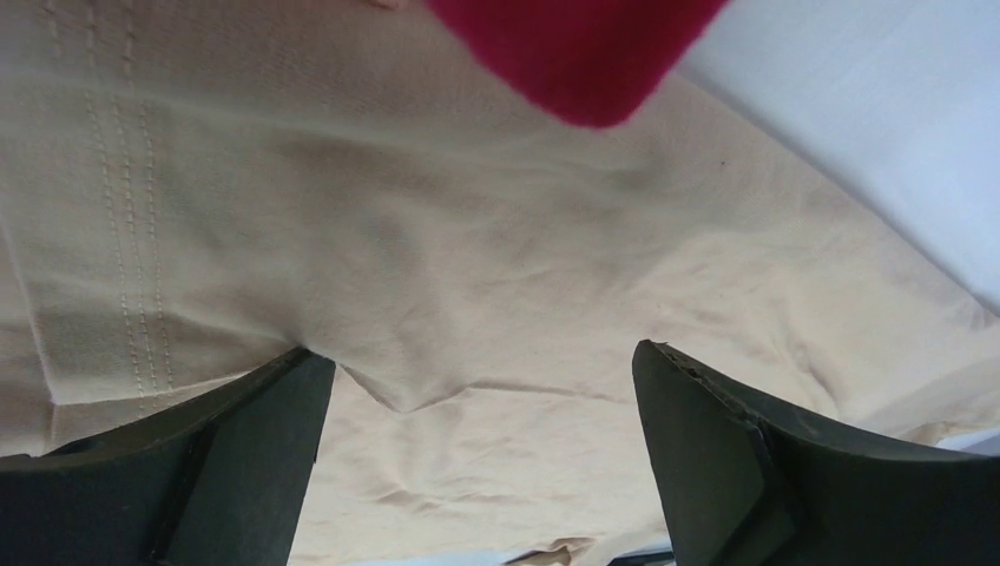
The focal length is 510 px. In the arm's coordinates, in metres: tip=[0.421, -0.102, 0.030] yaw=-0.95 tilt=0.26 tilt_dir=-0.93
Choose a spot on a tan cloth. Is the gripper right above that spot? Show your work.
Tan cloth: pixel (472, 295)
Where the gripper would land: (480, 318)
Gap right in the image ≈ -0.003 m
Gap up in the image ≈ 0.012 m
Image right, in the arm's axes = (cos(yaw), sin(yaw)) = (cos(-0.95), sin(-0.95)) = (0.582, -0.813)
Image up, in the arm's axes = (-sin(yaw), cos(yaw)) = (0.813, 0.582)
Move = gap right · image right + gap up · image up = -0.003 · (0.582, -0.813) + 0.012 · (0.813, 0.582) = (0.008, 0.009) m
New position = tip + move = (0.421, -0.102) + (0.008, 0.009) = (0.429, -0.093) m
Distance to move = √(0.008² + 0.009²) = 0.012 m
Lined up (within 0.02 m)? 0.012 < 0.02, so yes
